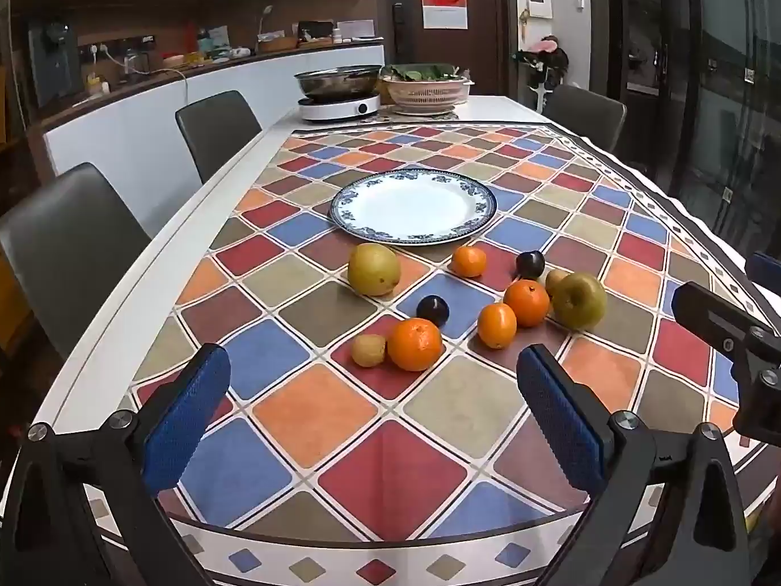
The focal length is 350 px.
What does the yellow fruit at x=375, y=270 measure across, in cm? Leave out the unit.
4.6
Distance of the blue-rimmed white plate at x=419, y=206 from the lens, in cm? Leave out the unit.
46.3
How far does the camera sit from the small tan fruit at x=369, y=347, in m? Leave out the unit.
0.245
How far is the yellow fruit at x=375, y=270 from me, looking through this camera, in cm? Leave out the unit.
29.8
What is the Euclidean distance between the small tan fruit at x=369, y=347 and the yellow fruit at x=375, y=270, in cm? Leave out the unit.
7.5
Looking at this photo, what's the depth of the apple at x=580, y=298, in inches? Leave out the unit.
9.5
